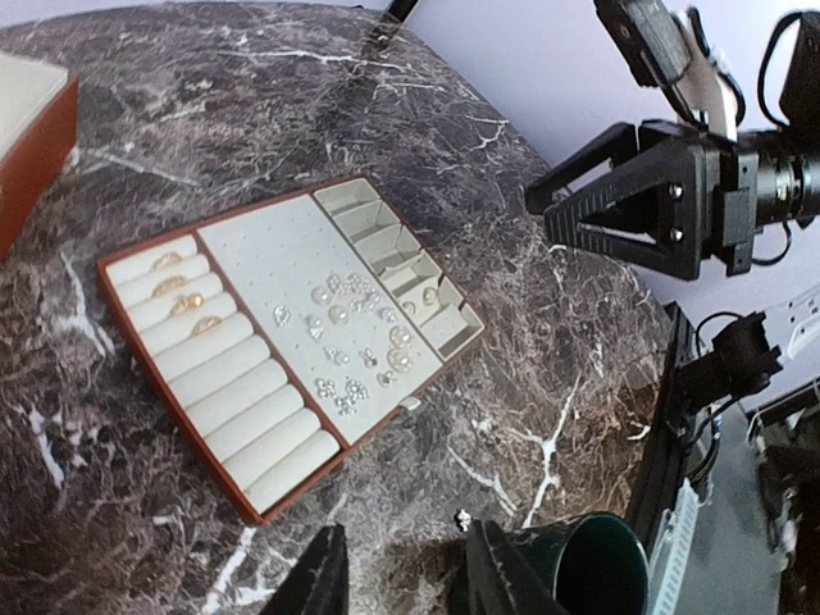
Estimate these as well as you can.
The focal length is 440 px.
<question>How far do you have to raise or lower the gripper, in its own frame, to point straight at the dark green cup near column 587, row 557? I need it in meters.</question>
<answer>Shift 0.140 meters down.</answer>
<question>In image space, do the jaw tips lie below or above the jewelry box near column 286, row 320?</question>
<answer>In the camera image, the jaw tips are below the jewelry box near column 286, row 320.</answer>
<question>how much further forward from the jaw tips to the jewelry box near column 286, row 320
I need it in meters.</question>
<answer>It's 0.145 meters.</answer>
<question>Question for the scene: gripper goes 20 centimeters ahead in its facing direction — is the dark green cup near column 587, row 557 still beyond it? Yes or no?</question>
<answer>No</answer>
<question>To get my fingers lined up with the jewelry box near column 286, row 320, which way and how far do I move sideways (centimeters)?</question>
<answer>6.4 centimeters to the left, roughly.</answer>
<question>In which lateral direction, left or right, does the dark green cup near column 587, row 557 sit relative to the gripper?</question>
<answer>Right, as far as I can tell.</answer>
